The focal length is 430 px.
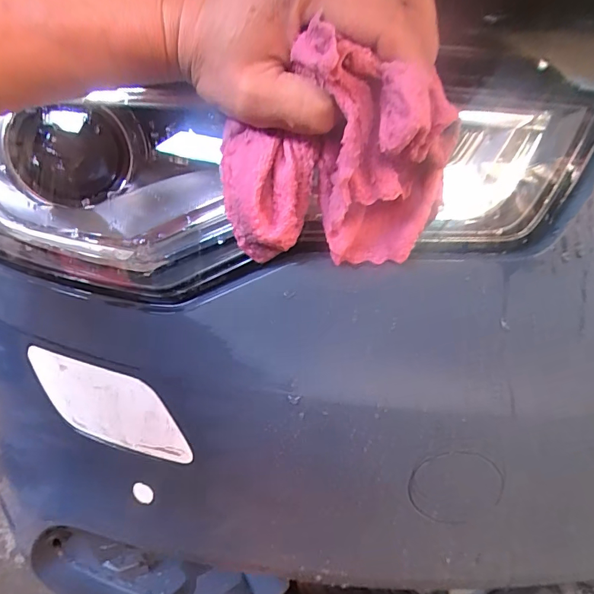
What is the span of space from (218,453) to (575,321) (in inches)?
9.17

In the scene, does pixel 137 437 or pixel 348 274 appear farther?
pixel 137 437

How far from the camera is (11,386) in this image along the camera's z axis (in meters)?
0.36

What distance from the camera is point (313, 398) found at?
0.26m

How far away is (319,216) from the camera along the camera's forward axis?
0.27m

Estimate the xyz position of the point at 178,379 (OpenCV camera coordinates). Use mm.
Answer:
(-76, 53, 279)

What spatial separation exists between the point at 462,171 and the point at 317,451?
0.628 ft

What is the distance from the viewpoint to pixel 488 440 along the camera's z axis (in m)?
0.26

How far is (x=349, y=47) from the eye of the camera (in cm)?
19.8

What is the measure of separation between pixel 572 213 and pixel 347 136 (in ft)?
0.47

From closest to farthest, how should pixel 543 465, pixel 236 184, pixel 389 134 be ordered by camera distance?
pixel 389 134 < pixel 236 184 < pixel 543 465

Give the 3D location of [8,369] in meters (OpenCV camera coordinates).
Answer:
(-0.237, 0.059, 0.357)

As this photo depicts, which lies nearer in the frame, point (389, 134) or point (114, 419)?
point (389, 134)

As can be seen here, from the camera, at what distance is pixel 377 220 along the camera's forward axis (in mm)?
247

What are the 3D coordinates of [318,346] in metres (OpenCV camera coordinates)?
(0.013, 0.030, 0.261)

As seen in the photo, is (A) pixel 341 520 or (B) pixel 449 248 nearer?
(B) pixel 449 248

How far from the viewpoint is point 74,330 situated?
0.30m

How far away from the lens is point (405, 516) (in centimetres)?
27.5

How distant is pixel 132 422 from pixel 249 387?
0.307 feet

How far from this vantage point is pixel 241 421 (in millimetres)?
272

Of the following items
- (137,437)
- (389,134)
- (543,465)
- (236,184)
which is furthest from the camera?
(137,437)

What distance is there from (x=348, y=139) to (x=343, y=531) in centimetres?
23.8

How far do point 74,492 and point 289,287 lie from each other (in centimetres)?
24.5
